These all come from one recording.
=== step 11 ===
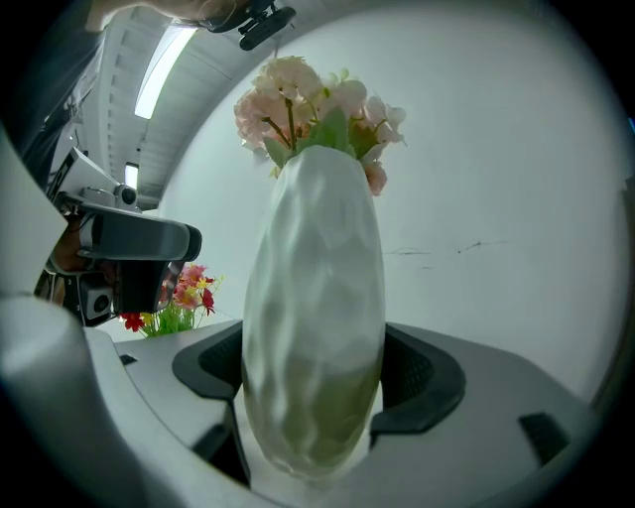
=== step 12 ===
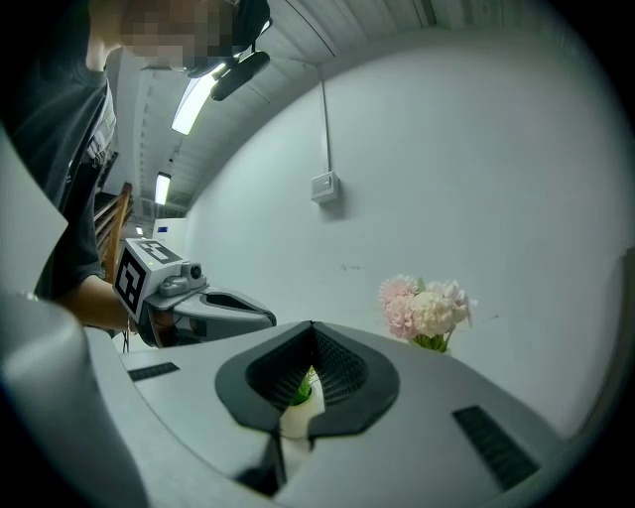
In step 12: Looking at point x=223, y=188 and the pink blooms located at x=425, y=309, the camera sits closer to the pink blooms located at x=425, y=309.
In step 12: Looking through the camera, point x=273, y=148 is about 76.8 cm away.
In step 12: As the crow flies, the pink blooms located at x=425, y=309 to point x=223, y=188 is 160.8 cm.
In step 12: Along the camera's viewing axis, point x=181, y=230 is 255.5 cm out.
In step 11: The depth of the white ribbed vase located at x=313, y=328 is 5.1 cm.
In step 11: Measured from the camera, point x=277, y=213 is 6.3 cm away.
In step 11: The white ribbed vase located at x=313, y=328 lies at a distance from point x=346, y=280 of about 2.2 cm.
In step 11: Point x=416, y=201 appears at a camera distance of 23.2 cm.
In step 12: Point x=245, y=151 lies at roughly 104.3 cm from the camera.
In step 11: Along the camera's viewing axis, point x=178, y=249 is 7.6 cm out.
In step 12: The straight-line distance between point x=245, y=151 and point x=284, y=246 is 104.7 cm.
